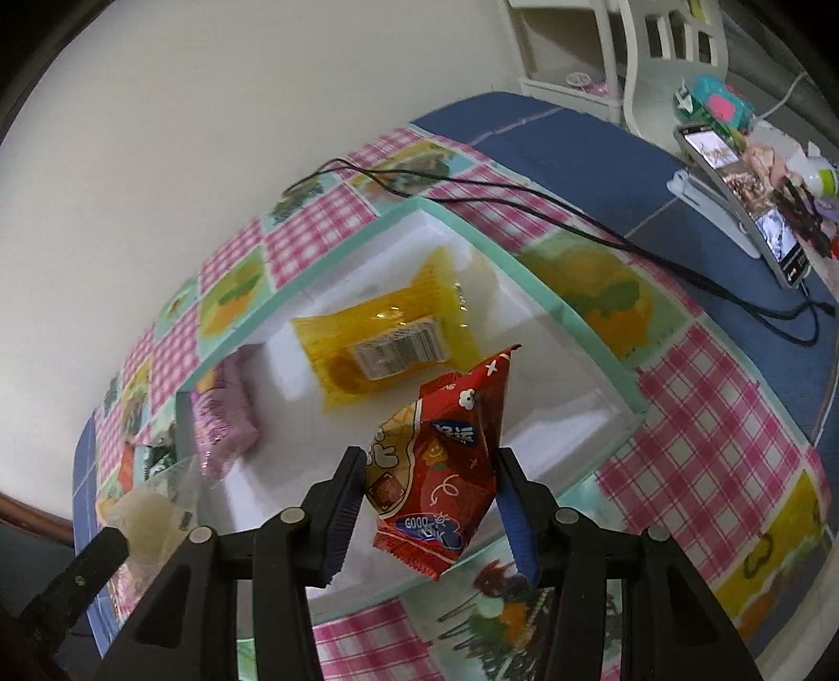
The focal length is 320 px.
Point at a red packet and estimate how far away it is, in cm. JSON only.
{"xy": [429, 476], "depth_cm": 10.0}
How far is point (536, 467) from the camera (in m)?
0.15
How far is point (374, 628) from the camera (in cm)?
14.0
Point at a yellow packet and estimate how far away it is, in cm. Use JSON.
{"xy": [359, 348], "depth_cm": 16.2}
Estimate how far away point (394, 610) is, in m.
0.14
